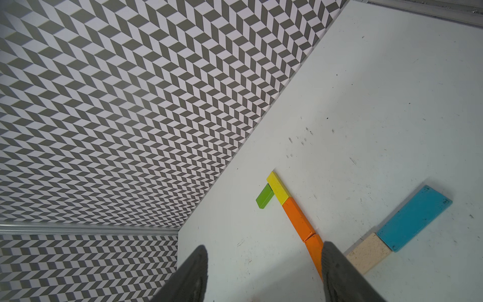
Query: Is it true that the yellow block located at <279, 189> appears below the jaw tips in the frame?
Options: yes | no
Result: no
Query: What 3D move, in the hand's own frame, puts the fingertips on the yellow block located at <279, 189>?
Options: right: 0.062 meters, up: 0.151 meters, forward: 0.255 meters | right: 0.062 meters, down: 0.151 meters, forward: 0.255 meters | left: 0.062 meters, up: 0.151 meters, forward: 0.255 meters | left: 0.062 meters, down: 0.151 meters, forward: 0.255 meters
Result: right: 0.062 meters, down: 0.151 meters, forward: 0.255 meters
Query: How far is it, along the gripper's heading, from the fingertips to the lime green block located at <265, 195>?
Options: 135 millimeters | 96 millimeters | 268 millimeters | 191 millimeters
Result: 268 millimeters
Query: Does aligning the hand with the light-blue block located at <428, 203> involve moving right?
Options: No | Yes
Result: Yes
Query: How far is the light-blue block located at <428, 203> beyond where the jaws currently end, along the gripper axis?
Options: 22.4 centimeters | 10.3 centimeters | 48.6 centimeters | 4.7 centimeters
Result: 10.3 centimeters
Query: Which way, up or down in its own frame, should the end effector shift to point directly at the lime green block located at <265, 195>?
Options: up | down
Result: down
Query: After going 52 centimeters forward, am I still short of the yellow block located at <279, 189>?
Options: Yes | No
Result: No
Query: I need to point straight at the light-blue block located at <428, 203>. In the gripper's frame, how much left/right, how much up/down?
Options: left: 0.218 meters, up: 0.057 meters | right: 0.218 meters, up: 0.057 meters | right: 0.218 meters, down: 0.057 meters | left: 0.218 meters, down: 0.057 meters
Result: right: 0.218 meters, down: 0.057 meters
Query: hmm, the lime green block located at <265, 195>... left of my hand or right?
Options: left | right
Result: right
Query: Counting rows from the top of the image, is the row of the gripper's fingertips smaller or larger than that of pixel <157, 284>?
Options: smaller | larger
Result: smaller
